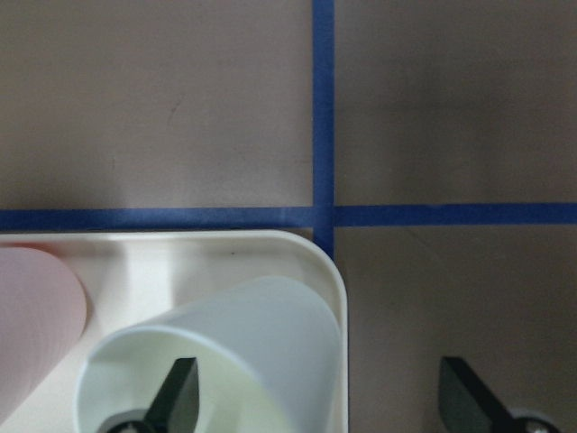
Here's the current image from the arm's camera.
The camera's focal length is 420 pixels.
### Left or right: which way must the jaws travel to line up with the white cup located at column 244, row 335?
left

